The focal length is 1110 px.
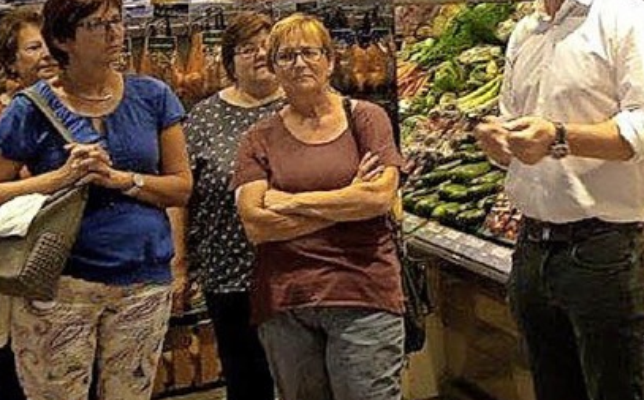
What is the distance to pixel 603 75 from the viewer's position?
2.50m

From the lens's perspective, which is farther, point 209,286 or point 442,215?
point 442,215

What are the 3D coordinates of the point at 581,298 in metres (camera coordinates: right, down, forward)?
(0.60, 0.23, 2.53)

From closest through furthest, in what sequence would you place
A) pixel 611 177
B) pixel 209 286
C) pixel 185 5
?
pixel 611 177 < pixel 209 286 < pixel 185 5

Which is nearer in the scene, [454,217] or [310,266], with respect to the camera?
[310,266]

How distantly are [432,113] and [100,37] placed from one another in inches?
109

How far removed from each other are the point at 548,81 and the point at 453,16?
3171 millimetres

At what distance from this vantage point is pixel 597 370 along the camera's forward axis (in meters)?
2.56

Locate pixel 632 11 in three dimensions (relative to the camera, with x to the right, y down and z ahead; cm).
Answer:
(71, -43, 248)

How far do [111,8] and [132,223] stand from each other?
20.7 inches

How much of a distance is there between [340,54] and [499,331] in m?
1.18

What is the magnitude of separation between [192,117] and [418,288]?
2.88 ft

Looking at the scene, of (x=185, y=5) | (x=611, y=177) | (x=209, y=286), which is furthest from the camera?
(x=185, y=5)

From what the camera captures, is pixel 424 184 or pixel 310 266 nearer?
pixel 310 266

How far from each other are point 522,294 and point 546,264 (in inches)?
5.0

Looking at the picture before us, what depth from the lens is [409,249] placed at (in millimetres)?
4474

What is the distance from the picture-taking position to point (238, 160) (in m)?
2.86

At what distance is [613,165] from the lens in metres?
2.51

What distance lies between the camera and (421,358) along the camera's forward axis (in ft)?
14.8

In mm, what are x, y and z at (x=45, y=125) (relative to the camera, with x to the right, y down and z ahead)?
(-664, -179, 2678)

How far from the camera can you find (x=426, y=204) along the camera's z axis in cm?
466

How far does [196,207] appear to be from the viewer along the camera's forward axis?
342cm

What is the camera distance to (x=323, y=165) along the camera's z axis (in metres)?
2.74
